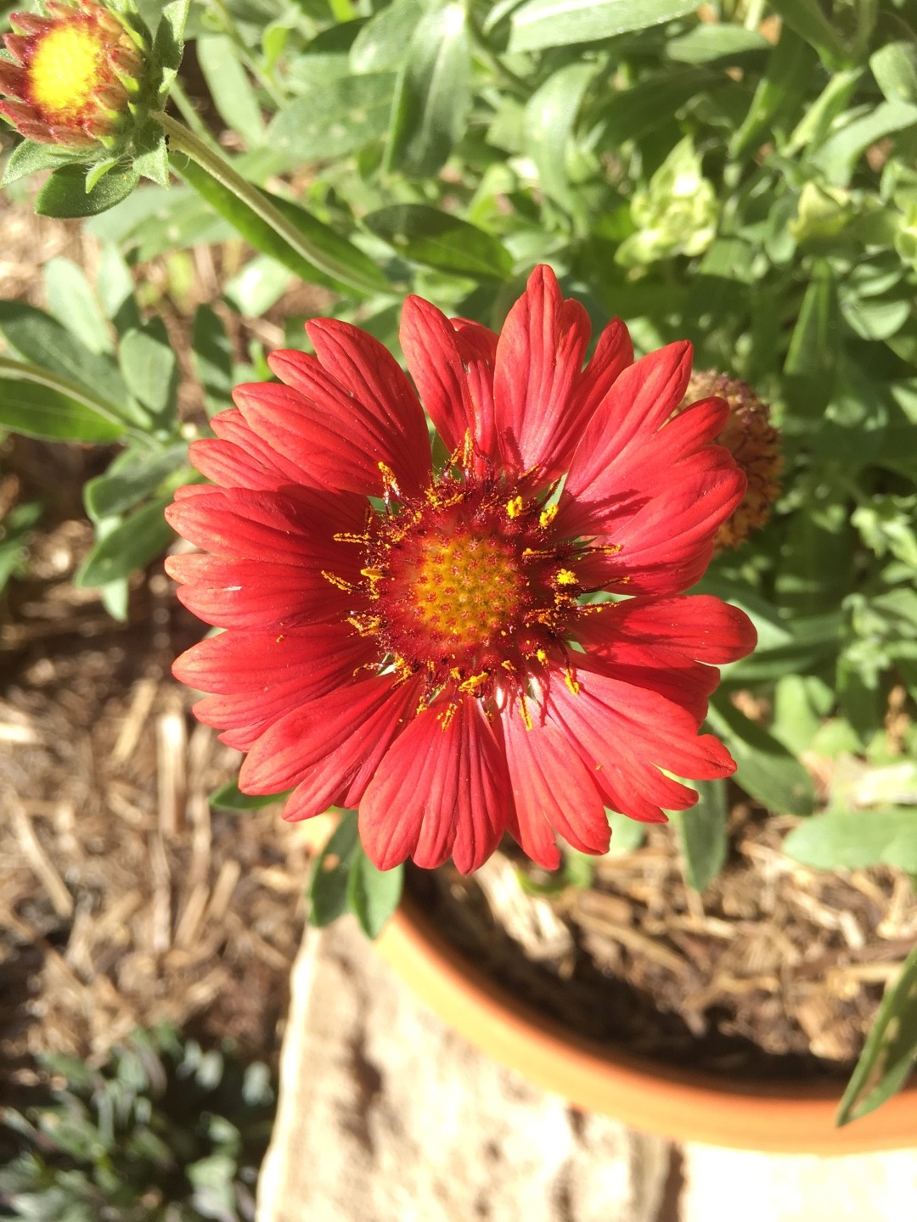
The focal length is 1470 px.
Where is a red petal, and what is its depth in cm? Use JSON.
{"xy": [538, 374], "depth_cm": 17.3}
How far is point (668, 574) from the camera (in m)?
0.17
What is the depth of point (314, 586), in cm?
18.1
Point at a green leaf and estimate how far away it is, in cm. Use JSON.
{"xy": [275, 242], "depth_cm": 19.7}
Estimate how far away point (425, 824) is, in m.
0.18
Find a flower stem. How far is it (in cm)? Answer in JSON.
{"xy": [258, 203], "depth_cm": 17.3}
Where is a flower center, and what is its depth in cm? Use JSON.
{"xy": [469, 585], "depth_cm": 18.9}
